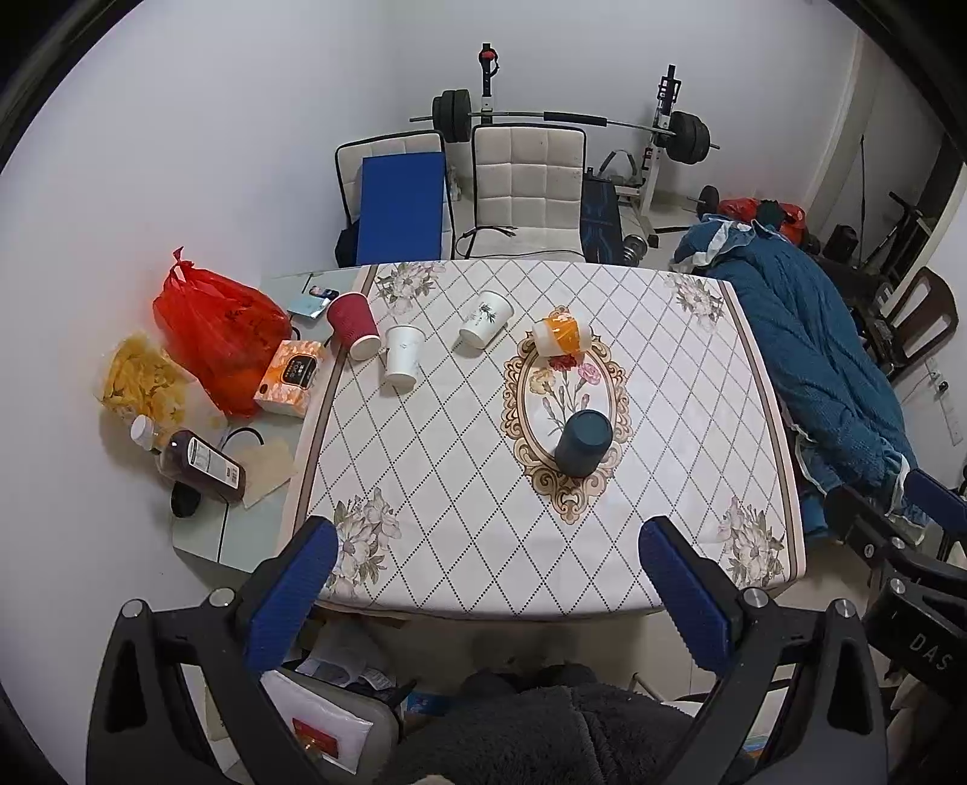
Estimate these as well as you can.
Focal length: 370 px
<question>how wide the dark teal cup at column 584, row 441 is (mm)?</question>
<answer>It's about 63 millimetres across.</answer>
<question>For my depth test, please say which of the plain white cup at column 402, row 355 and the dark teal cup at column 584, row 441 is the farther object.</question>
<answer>The plain white cup, by depth.</answer>
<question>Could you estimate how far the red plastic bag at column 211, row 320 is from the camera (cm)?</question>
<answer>Estimated at 50.1 centimetres.</answer>
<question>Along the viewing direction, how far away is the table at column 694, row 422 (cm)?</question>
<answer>I'd say 56.2 centimetres.</answer>
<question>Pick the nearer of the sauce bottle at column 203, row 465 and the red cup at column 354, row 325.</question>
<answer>The sauce bottle is closest.</answer>
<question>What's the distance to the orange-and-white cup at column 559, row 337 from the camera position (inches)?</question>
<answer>Approximately 22.7 inches.</answer>
